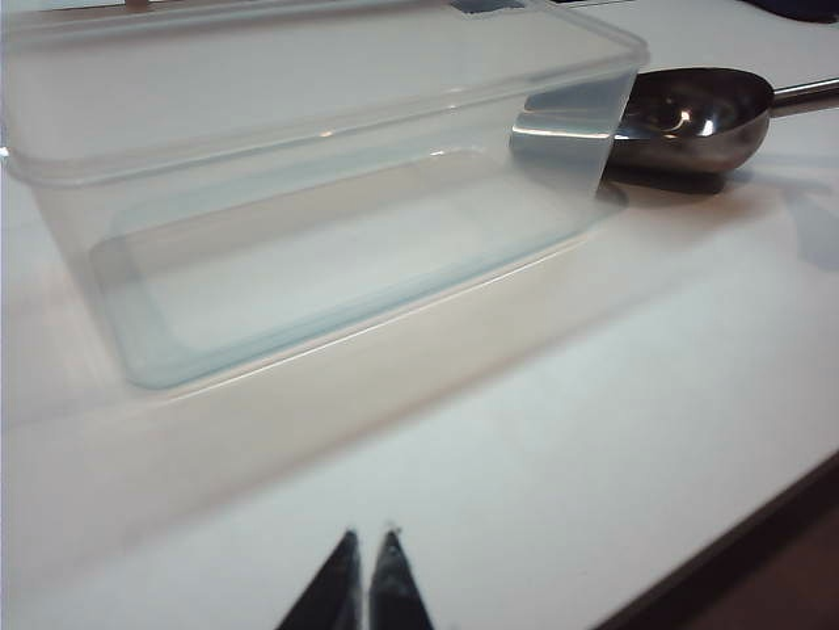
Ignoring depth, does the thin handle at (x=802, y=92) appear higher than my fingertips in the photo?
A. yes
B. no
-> A
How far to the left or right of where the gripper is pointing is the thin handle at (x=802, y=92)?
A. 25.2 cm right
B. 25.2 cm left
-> A
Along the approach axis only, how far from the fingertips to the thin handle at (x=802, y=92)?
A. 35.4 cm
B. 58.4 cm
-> A
